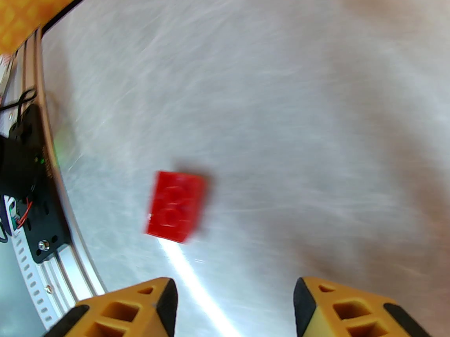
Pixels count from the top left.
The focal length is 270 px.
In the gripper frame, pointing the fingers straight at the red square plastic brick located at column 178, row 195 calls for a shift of 4 centimeters left and 3 centimeters down.
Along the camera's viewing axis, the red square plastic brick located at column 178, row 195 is 18 centimeters out.
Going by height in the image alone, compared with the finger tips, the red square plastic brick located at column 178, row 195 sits higher.
